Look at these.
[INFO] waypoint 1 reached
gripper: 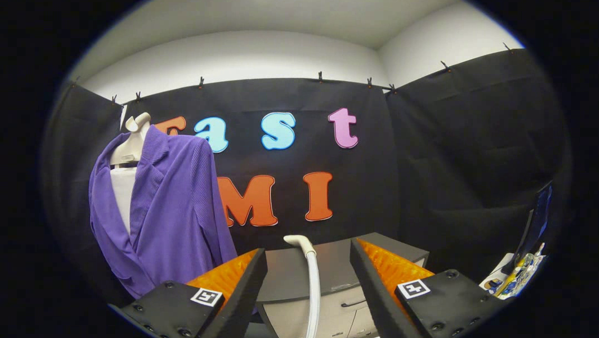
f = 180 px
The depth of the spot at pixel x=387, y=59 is 1.702 m.
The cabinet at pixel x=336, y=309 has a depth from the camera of 0.346 m.
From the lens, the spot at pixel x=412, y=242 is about 1.011 m away.
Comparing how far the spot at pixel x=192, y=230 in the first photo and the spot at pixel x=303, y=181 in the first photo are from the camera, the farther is the spot at pixel x=303, y=181 in the first photo.
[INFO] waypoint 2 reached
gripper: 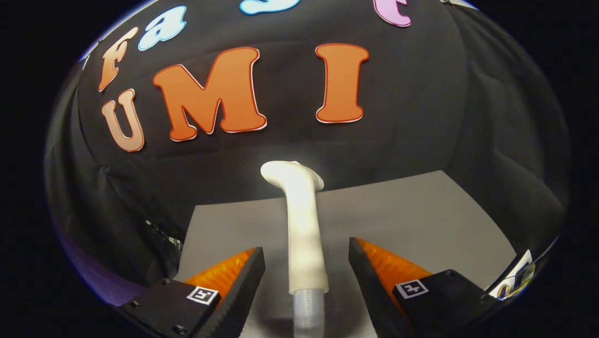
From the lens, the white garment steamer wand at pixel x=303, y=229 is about 0.167 m away.
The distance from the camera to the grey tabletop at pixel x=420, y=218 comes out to 0.224 m.
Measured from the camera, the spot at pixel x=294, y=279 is 0.120 m away.
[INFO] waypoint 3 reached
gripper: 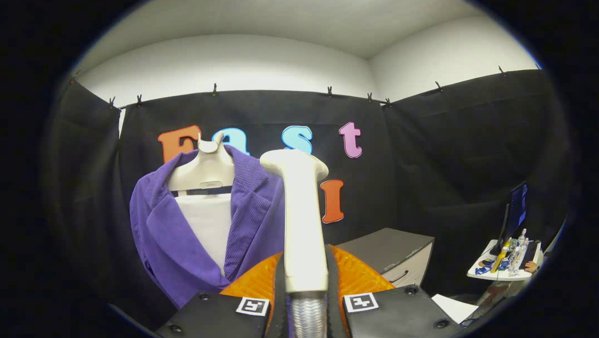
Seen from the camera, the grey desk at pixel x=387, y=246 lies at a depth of 0.670 m.
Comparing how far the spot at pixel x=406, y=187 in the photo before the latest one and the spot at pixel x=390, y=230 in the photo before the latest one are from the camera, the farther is the spot at pixel x=406, y=187 in the photo before the latest one.
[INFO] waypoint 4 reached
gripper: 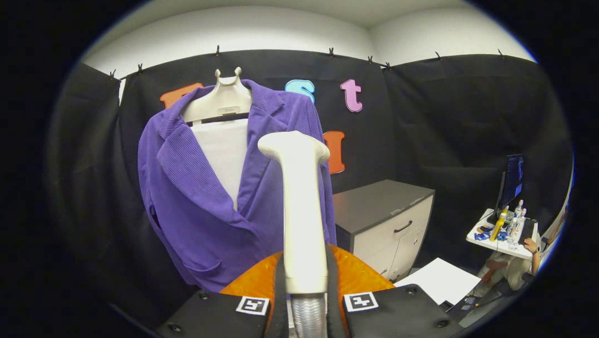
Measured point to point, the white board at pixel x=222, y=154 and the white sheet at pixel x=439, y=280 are 1.241 m apart.
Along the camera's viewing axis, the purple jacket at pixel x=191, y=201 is 0.318 m out.
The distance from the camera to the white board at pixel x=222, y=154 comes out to 0.359 m.
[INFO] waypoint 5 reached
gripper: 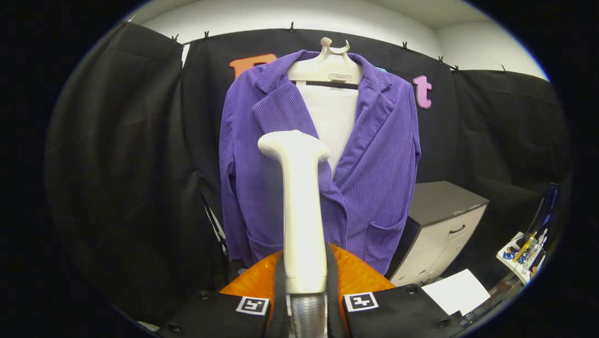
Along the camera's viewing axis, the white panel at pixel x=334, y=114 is 0.341 m out.
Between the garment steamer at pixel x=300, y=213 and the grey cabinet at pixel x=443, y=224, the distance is 0.594 m.
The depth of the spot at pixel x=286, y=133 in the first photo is 1.066 m.
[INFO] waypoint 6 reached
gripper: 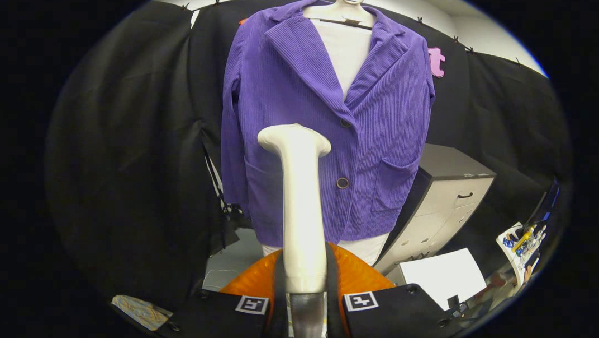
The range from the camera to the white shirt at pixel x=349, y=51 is 0.270 m.
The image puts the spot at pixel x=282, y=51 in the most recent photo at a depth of 0.236 m.
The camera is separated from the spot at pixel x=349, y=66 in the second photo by 0.491 m.
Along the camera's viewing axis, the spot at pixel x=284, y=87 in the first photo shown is 1.119 m out.
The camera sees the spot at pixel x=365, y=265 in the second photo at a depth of 0.101 m.
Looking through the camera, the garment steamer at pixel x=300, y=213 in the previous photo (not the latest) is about 0.126 m away.
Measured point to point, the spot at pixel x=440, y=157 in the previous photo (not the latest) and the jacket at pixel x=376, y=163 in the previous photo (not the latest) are 1.220 m apart.
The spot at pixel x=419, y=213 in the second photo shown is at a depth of 0.233 m.
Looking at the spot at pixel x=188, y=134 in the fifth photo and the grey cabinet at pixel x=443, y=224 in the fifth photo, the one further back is the spot at pixel x=188, y=134 in the fifth photo.
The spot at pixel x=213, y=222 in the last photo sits 1.264 m from the camera.
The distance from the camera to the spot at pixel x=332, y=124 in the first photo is 1.142 m.
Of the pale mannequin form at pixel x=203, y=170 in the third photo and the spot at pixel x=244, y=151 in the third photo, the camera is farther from the spot at pixel x=244, y=151 in the third photo.
